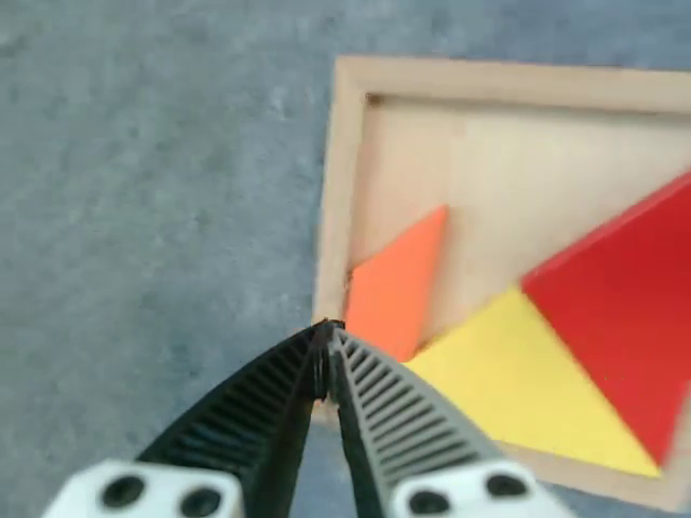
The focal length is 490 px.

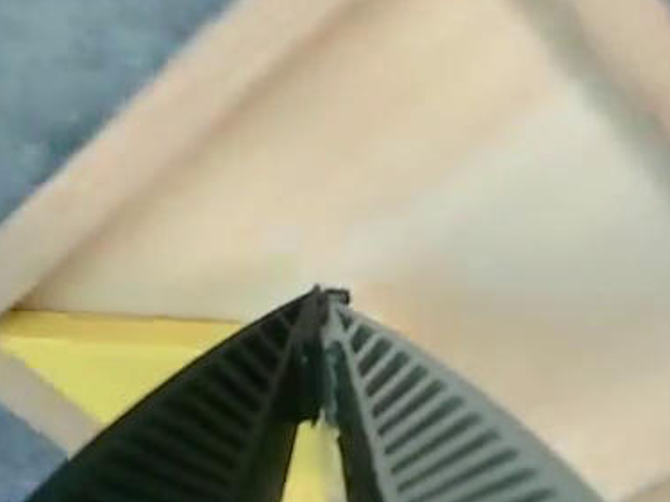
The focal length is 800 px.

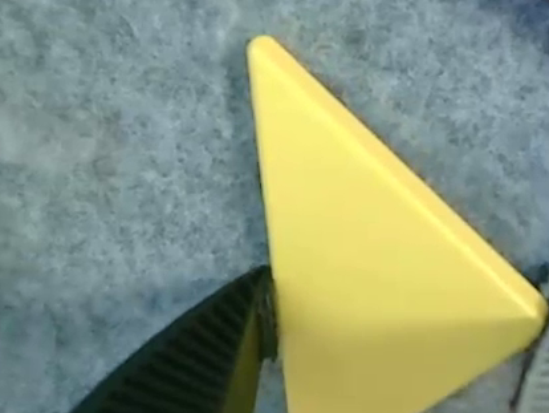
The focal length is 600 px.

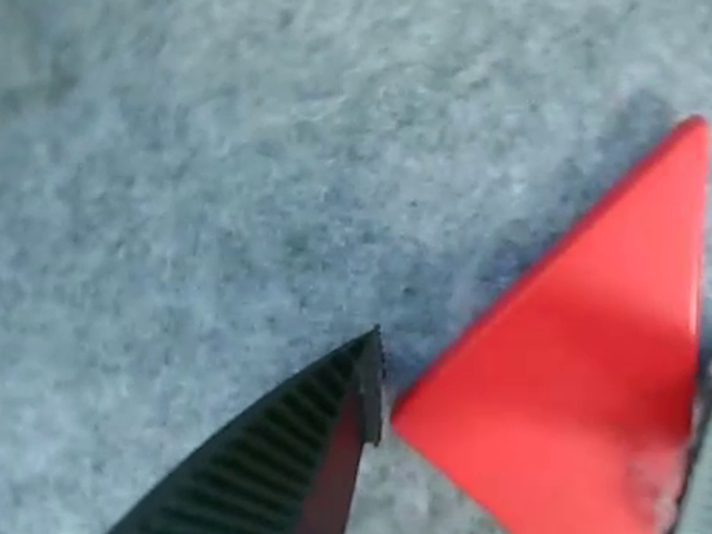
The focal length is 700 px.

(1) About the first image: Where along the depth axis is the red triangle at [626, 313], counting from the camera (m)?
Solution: 0.134 m.
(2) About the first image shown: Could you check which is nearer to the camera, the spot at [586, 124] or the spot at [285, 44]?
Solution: The spot at [586, 124].
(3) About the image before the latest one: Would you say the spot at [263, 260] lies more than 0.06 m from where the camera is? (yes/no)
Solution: Yes.
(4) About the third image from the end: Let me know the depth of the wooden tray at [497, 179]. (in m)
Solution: 0.121 m.
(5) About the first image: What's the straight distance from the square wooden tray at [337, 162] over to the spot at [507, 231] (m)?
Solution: 0.057 m.
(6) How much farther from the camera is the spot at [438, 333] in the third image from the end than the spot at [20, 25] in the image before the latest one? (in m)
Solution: 0.034 m.
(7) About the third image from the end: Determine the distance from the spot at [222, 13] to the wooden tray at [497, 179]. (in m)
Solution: 0.047 m.
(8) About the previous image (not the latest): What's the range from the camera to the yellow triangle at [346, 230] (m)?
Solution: 0.107 m.
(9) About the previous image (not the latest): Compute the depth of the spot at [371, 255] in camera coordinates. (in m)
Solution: 0.107 m.
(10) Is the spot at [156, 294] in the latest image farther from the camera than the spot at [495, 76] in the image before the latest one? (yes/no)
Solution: Yes.
